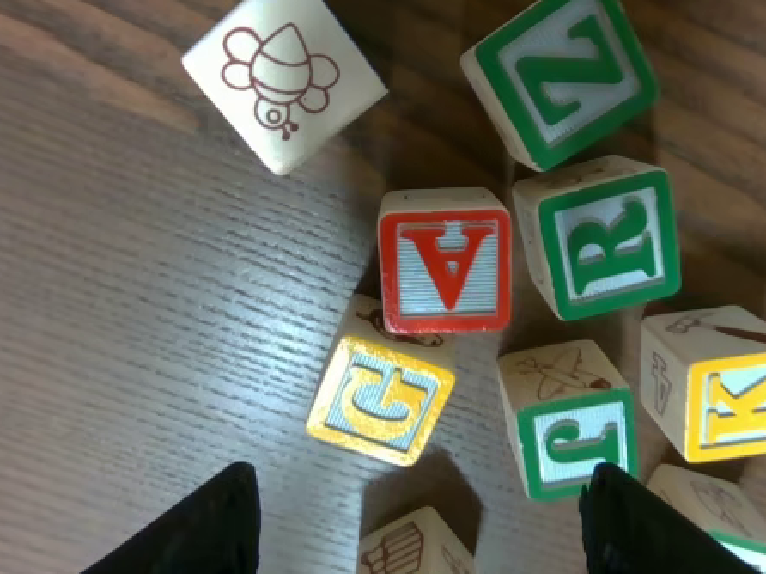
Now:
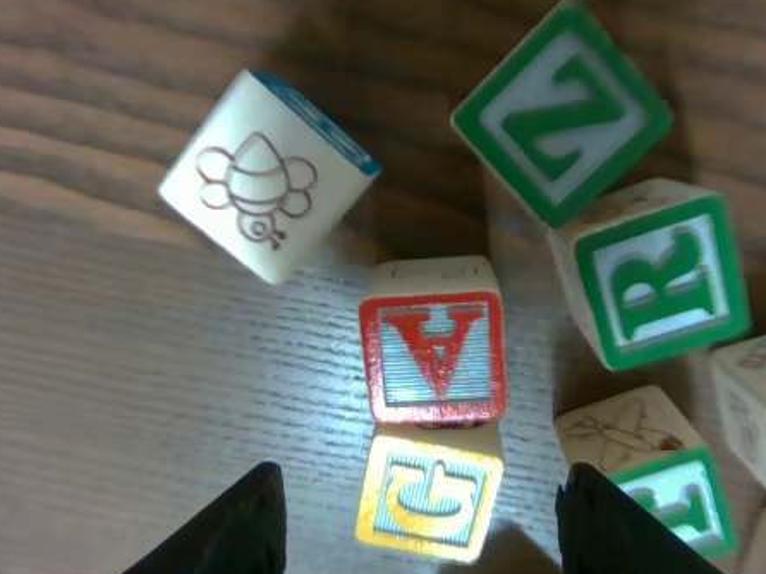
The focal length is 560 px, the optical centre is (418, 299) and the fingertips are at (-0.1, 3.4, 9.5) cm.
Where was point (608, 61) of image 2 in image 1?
[618, 28]
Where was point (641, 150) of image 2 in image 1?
[624, 118]
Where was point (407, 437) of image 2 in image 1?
[373, 343]
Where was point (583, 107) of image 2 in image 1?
[588, 65]
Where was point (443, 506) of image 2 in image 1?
[393, 411]
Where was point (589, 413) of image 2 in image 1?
[532, 355]
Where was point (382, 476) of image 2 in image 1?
[342, 375]
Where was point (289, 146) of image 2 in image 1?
[318, 44]
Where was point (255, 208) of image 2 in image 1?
[274, 96]
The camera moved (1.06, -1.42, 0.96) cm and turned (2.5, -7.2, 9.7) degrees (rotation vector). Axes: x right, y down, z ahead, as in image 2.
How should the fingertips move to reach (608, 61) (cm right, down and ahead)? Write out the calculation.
Same point in image 1: (618, 28)
Lens distortion: small
Corrected for the turn = (618, 28) rotated by (-2.5, 7.2, -9.7) degrees = (647, 9)
Shift in y = 9 - 61 = -52 px
Pixels from centre = 9 - 299 = -290 px
Depth = (focal length * move down - pixels from centre * move ahead) / shift = (560 * (-1.42) - (-290) * 0.96) / (-52) = (-795.2 - (-278.4)) / (-52) = -516.8 / (-52) = 9.9 cm
Right of the camera = (x - centre x) * depth / focal length = (608 - 418) * 9.9 / 560 = 3.4 cm
Down from the camera = (y - centre y) * depth / focal length = (61 - 299) * 9.9 / 560 = -4.2 cm
From the fingertips = (right, down, depth) - fingertips = (3.4, -4.2, 9.9) - (-0.1, 3.4, 9.5) = (3.5, -7.6, 0.4) cm
Would the fingertips close on that exact spot? no
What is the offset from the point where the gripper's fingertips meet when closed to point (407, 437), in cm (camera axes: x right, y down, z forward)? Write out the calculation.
Same point in image 1: (373, 343)
Lens distortion: small
Corrected for the turn = (373, 343) rotated by (-2.5, 7.2, -9.7) degrees = (453, 369)
Shift in y = 369 - 437 = -68 px
Pixels from centre = 369 - 299 = 70 px
Depth = (focal length * move down - pixels from centre * move ahead) / shift = (560 * (-1.42) - 70 * 0.96) / (-68) = (-795.2 - 67.2) / (-68) = -862.4 / (-68) = 12.7 cm
Right of the camera = (x - centre x) * depth / focal length = (407 - 418) * 12.7 / 560 = -0.2 cm
Down from the camera = (y - centre y) * depth / focal length = (437 - 299) * 12.7 / 560 = 3.1 cm
From the fingertips = (right, down, depth) - fingertips = (-0.2, 3.1, 12.7) - (-0.1, 3.4, 9.5) = (-0.1, -0.3, 3.2) cm
Would the fingertips close on that exact spot? no
